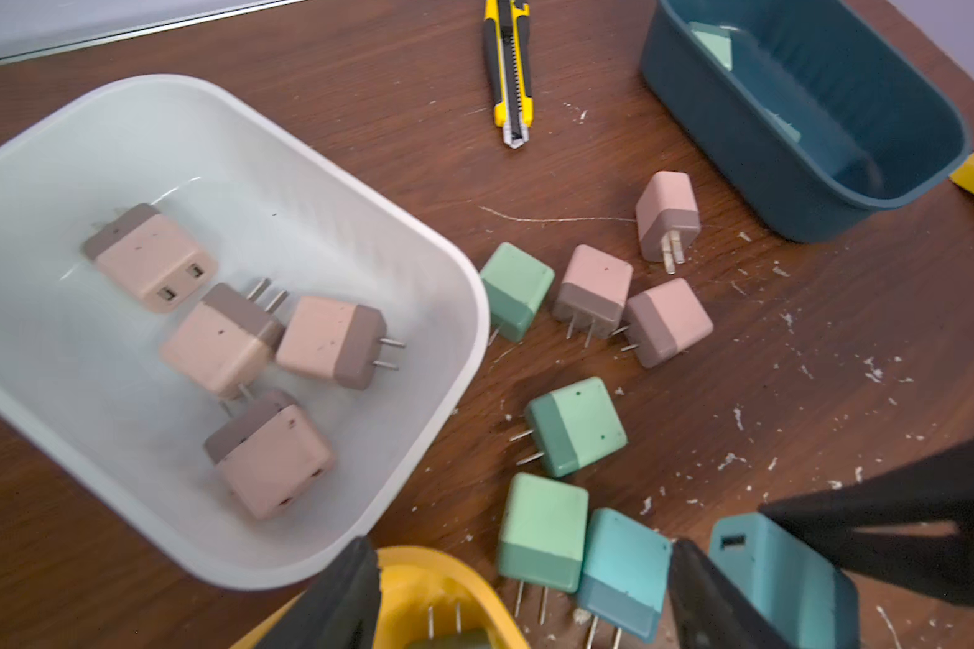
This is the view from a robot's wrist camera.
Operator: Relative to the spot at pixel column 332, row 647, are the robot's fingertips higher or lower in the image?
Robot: higher
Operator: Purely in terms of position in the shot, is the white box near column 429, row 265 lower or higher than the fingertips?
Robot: higher
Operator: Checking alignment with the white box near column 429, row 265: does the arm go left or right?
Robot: left
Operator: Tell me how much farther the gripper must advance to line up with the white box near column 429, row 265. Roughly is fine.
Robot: 0.15 metres
